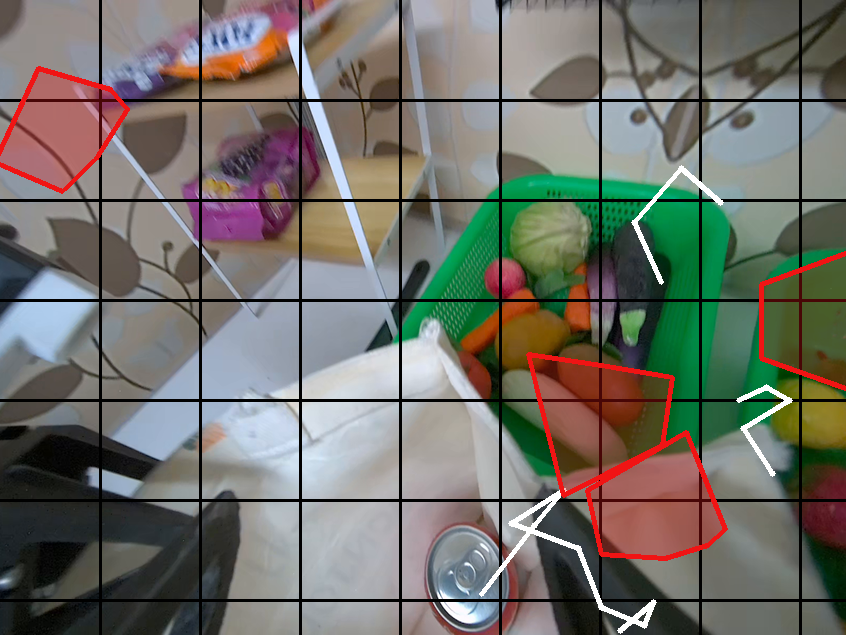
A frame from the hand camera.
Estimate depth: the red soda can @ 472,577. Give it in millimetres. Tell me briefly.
That's 236 mm.
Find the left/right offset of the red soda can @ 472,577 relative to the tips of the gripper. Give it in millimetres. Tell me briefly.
Maybe 57 mm to the right.
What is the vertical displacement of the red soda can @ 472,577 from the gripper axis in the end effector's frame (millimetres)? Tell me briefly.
167 mm down in the tool frame.
